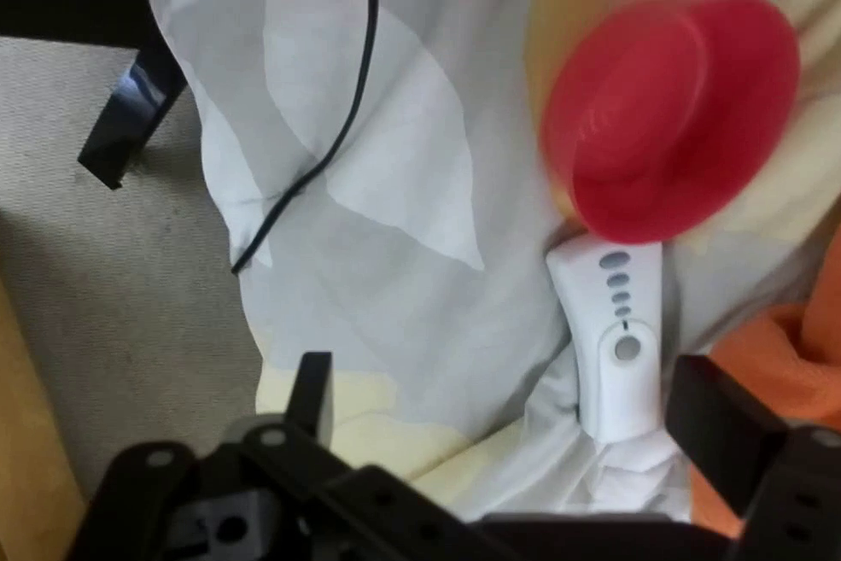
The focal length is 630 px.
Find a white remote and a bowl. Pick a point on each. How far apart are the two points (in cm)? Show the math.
White remote: pixel (620, 341), depth: about 35.6 cm
Bowl: pixel (672, 120), depth: about 33.4 cm
Difference in the image plane: about 12.1 cm
Depth difference = 35.6 - 33.4 = 2.2 cm
Distance = sqrt(difference in the image plane^2 + depth difference^2) = sqrt(12.1^2 + 2.2^2) = 12.3 cm
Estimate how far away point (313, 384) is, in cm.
13.7
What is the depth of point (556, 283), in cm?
36.1
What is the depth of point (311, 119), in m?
0.347
